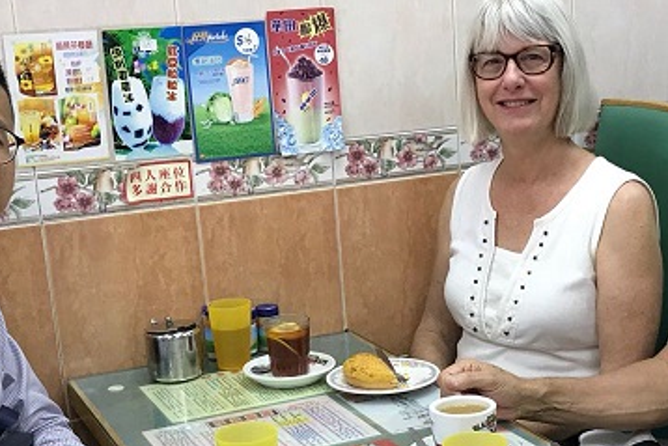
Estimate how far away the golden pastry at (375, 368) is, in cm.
188.0
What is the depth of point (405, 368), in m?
1.935
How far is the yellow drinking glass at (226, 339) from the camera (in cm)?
206.8
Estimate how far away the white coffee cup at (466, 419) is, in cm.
154.6
